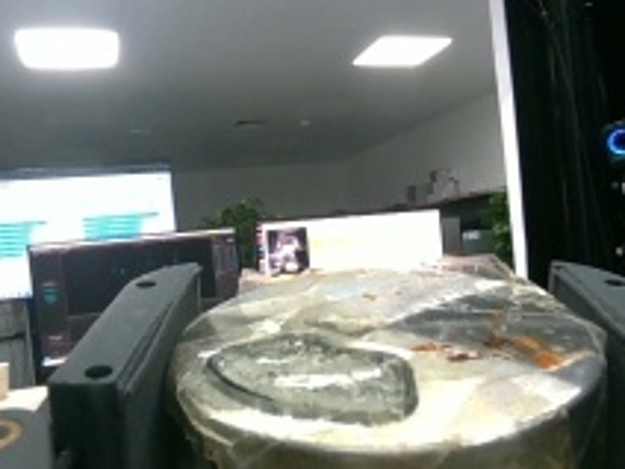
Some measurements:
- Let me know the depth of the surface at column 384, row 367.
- The surface at column 384, row 367 appears at a camera distance of 0.08m.
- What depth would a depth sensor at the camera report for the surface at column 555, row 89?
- The distance from the camera to the surface at column 555, row 89 is 1.25m.
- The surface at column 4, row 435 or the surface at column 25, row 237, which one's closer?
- Between the surface at column 25, row 237 and the surface at column 4, row 435, the one that comes first in depth is the surface at column 4, row 435.
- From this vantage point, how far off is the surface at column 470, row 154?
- Along the camera's viewing axis, the surface at column 470, row 154 is 5.68m out.
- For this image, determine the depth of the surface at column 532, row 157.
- From where the picture was taken, the surface at column 532, row 157 is about 1.28m away.
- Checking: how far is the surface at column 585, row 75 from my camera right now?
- The distance between the lens and the surface at column 585, row 75 is 1.23m.
